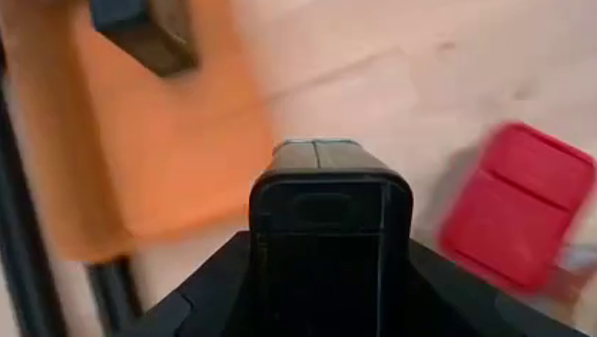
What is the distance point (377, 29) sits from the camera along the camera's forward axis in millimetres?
288

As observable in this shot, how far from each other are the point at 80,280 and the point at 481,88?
0.903ft

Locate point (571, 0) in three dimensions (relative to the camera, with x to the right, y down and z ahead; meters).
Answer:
(0.158, -0.097, 0.277)

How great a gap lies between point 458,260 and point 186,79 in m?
0.20

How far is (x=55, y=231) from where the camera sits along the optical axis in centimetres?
23.2

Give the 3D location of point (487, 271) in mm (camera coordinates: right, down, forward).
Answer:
(77, 42, 192)

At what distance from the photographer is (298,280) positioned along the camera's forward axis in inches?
3.42

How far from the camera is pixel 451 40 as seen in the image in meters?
0.28

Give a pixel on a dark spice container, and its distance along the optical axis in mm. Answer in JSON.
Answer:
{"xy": [325, 261], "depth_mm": 87}

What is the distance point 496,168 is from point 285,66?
0.481 feet

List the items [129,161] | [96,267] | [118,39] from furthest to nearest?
[129,161] → [96,267] → [118,39]

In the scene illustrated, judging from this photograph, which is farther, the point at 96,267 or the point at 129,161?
the point at 129,161

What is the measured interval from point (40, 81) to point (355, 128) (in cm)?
18.7

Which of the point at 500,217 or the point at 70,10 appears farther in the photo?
the point at 70,10

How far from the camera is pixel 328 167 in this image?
0.294 ft

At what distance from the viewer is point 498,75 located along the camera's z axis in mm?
277

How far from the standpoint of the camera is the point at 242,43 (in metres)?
0.30

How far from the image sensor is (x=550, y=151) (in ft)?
0.63
